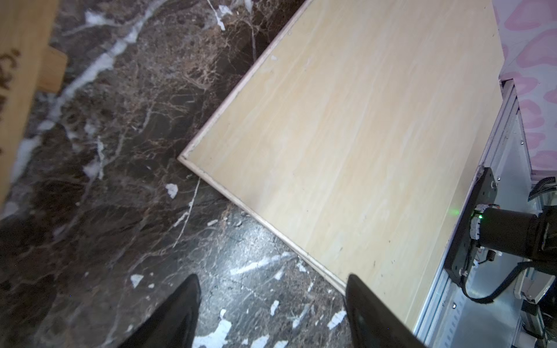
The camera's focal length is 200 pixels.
sideways offset of the pale plywood board at (x=341, y=143) from fingertips ... 6.3 cm right
forward distance from the jaw tips along the tool axis to the pale plywood board at (x=341, y=143) ... 10.7 cm
wrist cam up-down from the tool axis to the pale plywood board at (x=341, y=143) ... 3.1 cm up
